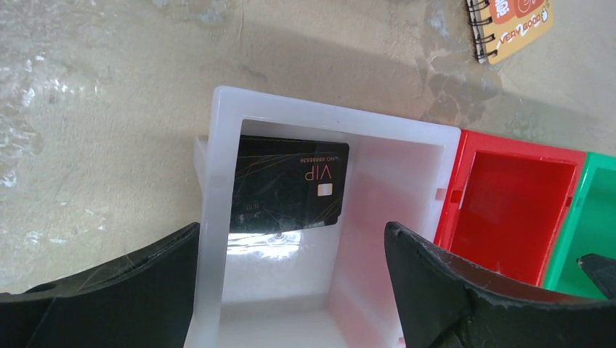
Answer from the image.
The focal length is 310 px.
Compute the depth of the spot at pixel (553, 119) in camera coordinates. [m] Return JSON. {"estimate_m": 0.307}
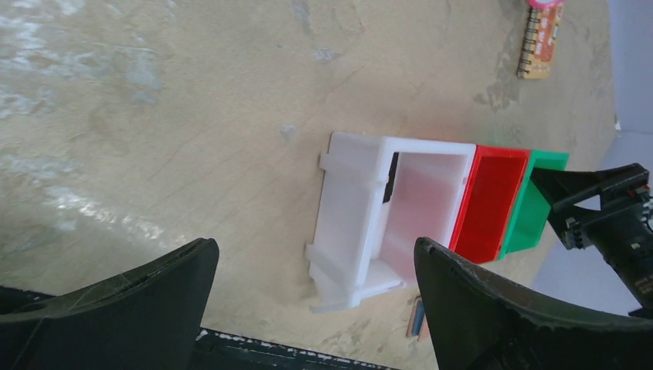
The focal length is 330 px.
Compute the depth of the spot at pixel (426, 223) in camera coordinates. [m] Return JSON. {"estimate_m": 0.338}
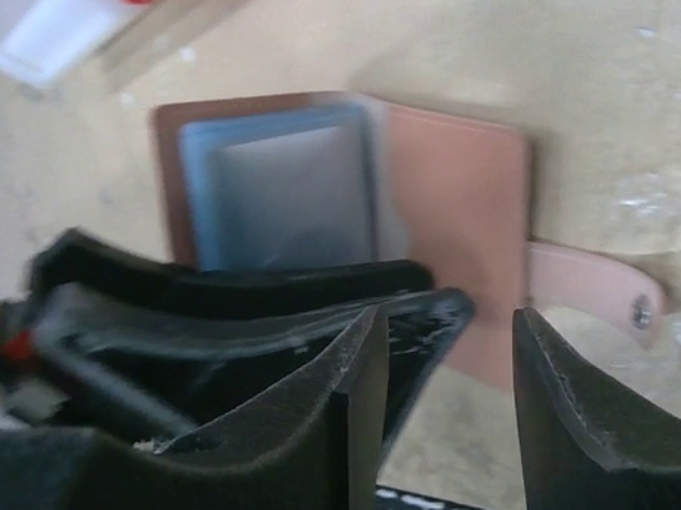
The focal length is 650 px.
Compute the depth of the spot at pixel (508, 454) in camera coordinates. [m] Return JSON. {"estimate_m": 0.257}
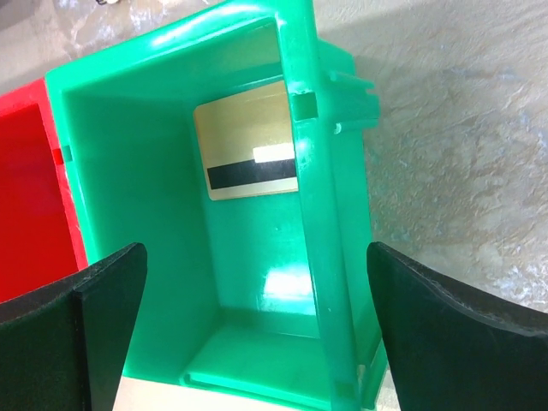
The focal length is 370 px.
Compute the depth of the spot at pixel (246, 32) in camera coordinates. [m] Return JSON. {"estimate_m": 0.119}
